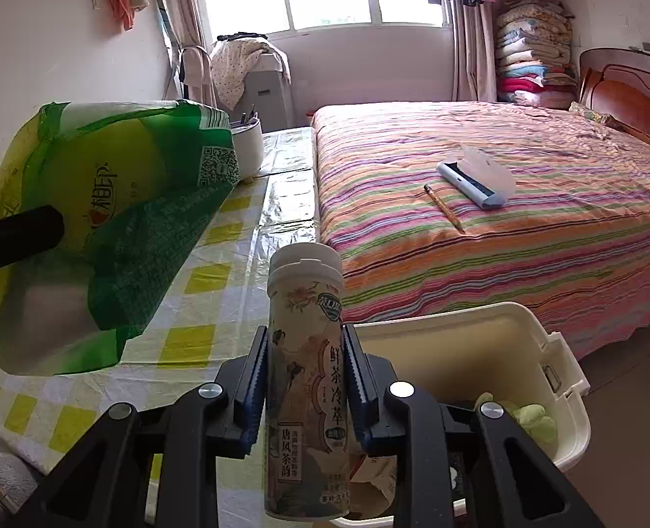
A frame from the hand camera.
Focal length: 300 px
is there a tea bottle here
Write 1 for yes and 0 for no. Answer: 1
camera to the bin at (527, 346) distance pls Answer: 236 mm.
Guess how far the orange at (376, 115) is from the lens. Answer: This photo doesn't show any orange.
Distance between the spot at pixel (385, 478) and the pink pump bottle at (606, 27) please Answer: I'd need a view that shows the pink pump bottle, and this one doesn't.
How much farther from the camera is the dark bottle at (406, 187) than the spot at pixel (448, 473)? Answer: I can't answer that: there isn't a dark bottle in the photo.
